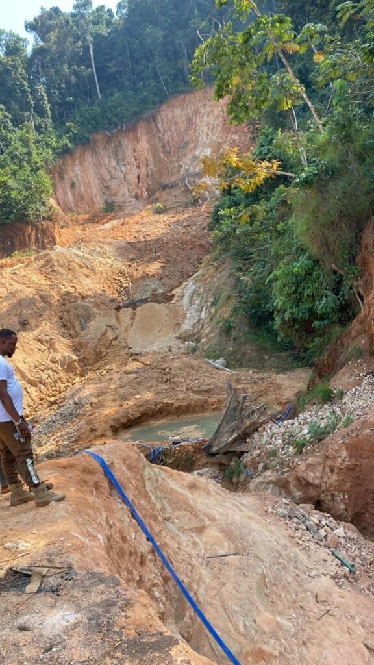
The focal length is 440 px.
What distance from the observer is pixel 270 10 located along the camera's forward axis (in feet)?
93.0

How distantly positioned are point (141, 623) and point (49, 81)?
37065mm

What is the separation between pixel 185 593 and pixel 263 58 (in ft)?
33.2

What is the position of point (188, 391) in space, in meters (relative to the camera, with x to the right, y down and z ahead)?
(0.04, 1.55, 11.61)

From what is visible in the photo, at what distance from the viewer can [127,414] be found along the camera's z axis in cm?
1084

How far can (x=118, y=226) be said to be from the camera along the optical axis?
78.5 feet

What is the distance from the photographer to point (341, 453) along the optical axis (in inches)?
215

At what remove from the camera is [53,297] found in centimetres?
1656

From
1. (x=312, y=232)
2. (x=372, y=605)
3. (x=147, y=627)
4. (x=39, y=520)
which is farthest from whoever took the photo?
(x=312, y=232)

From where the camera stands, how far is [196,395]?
1135 centimetres

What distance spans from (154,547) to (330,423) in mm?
3535

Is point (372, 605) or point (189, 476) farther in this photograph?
point (189, 476)

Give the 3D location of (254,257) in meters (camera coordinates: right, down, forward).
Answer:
(2.06, -2.30, 13.53)

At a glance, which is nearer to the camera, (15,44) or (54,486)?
(54,486)

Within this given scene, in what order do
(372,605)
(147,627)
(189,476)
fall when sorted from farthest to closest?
(189,476) > (372,605) > (147,627)

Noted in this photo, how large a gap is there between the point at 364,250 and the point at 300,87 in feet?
15.6

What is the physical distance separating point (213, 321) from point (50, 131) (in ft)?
73.0

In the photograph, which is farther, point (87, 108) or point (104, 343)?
point (87, 108)

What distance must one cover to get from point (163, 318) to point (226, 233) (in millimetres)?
4030

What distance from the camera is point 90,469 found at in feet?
12.5

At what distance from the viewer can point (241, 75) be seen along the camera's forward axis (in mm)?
9531

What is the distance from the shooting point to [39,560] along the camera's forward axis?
2.51 m

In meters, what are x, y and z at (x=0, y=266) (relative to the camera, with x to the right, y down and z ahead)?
(-8.07, -2.86, 19.09)
